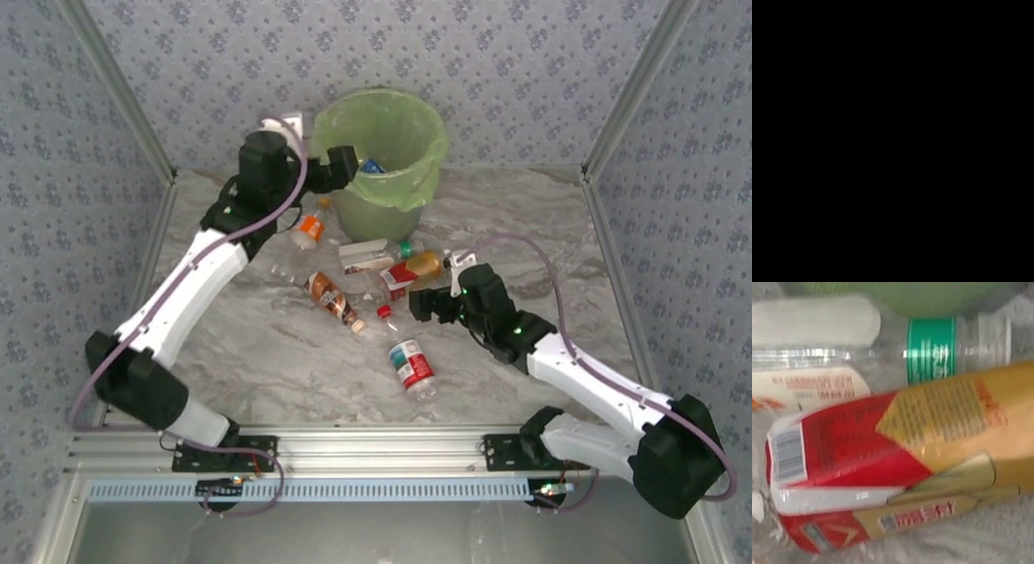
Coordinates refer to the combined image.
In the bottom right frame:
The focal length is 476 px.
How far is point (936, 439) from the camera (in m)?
0.212
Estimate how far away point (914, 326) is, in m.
0.268
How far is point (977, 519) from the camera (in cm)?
25.7
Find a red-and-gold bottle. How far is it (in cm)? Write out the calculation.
Pixel: (927, 452)
Edge pixels: (943, 379), (974, 508)
Apparent size = √((974 − 943)² + (508 − 379)²) = 133 px
Physical size ≈ 6.4 cm
Distance = focal length × physical size / apparent size = 476 × 6.4 / 133 = 22.9 cm
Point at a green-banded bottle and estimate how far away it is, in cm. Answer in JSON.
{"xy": [831, 343], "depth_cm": 27.3}
